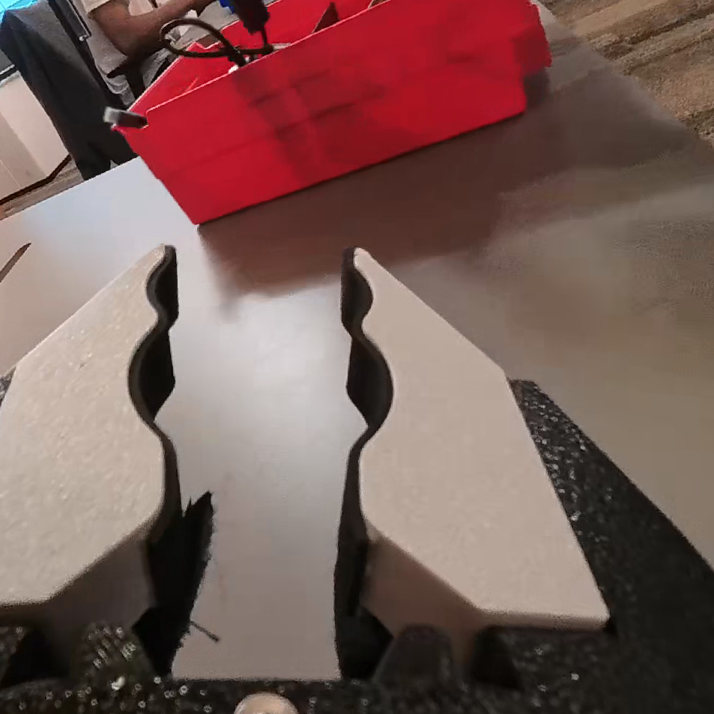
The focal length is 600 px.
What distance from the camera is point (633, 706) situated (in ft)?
0.206

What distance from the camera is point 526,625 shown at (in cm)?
6.8

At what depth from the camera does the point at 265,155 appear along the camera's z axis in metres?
0.430

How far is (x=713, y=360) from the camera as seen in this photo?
22.6cm

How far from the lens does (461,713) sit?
0.055m

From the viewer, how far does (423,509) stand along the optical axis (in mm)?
77

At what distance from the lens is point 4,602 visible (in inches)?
2.34

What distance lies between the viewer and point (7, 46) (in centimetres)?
179.8

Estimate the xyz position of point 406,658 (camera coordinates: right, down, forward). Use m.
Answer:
(0.003, 0.028, 0.062)

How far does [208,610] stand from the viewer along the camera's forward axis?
21.8 cm

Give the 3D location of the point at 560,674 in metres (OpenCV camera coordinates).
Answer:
(0.018, 0.030, 0.064)
